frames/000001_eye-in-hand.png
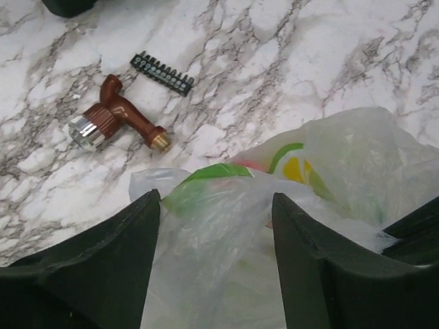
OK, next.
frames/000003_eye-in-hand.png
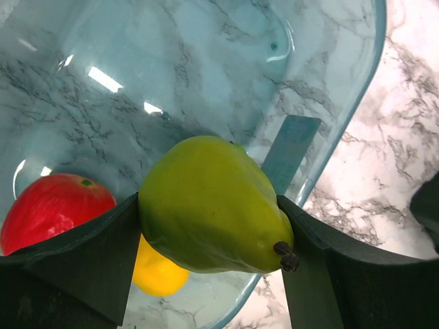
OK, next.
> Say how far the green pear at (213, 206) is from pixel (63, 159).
7.6 inches
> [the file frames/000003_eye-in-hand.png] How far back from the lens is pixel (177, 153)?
5.0 inches
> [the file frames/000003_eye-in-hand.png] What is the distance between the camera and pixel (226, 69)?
10.5 inches
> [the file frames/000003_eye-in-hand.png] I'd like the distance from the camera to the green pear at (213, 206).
4.1 inches
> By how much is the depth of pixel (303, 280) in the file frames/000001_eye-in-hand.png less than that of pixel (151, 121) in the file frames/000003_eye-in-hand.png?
6.4 inches
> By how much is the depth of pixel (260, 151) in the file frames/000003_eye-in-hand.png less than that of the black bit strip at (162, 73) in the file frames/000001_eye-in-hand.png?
3.5 inches
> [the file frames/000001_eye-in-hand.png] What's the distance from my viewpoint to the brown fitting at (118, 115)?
14.1 inches
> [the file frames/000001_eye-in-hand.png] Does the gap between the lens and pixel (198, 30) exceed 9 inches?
Yes
